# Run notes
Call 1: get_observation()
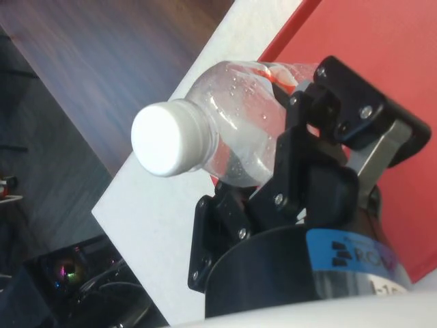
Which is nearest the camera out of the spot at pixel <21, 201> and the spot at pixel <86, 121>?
From the camera's viewpoint, the closer of the spot at pixel <21, 201> and the spot at pixel <86, 121> is the spot at pixel <86, 121>.
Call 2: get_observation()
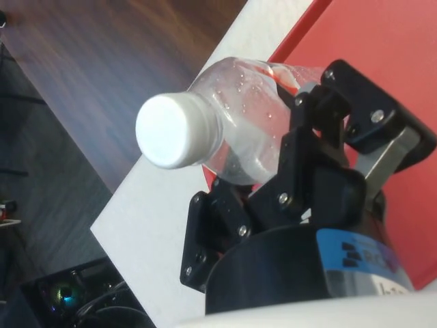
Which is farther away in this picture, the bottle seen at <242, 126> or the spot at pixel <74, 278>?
As for the bottle seen at <242, 126> and the spot at pixel <74, 278>, the farther away is the spot at pixel <74, 278>.
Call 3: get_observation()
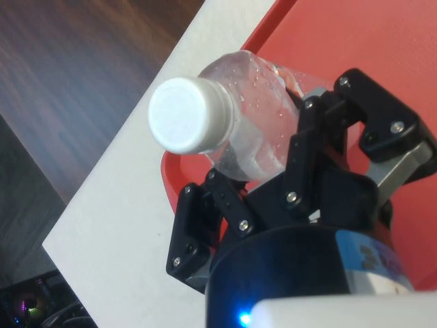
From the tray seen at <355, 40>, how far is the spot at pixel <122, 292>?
The distance from the tray seen at <355, 40> to the spot at pixel <122, 292> is 382 millimetres.
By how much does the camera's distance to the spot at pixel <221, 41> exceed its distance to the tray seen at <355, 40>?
Seen from the camera, the spot at pixel <221, 41> lies further off than the tray seen at <355, 40> by about 65 millimetres.
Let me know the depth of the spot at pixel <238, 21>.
In this image, the depth of the spot at pixel <238, 21> is roughly 410 millimetres.
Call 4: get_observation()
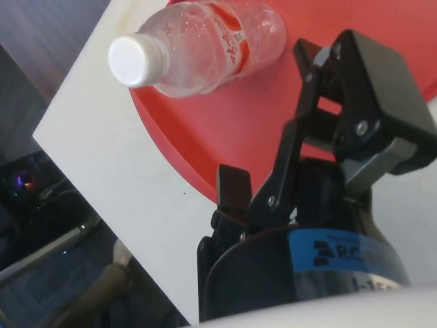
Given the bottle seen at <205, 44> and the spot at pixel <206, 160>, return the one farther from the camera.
For the bottle seen at <205, 44> versus the spot at pixel <206, 160>, the deeper object is the spot at pixel <206, 160>.
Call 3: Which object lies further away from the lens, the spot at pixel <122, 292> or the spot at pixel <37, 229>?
When the spot at pixel <122, 292> and the spot at pixel <37, 229> are compared by camera distance, the farther is the spot at pixel <37, 229>.
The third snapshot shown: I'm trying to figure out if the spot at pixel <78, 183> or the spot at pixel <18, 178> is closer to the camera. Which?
Of the spot at pixel <18, 178> and the spot at pixel <78, 183>, the one nearer the lens is the spot at pixel <78, 183>.
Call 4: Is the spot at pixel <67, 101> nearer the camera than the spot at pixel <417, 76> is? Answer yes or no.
No.
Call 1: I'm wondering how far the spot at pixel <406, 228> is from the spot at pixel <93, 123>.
Measured in 3D, the distance from the spot at pixel <93, 123> to the spot at pixel <406, 228> is 460 millimetres.
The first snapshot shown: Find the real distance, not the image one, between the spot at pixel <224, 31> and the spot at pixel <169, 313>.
The distance separating the spot at pixel <224, 31> and the spot at pixel <169, 313> is roughly 376 millimetres.
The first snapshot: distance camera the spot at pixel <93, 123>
The range from the camera to the spot at pixel <93, 123> is 639 millimetres.
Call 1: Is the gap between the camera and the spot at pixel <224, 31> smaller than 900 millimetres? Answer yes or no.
Yes.
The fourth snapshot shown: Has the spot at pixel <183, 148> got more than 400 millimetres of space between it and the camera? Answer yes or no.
Yes.
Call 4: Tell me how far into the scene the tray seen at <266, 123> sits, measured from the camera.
The tray seen at <266, 123> has a depth from the camera of 479 millimetres.
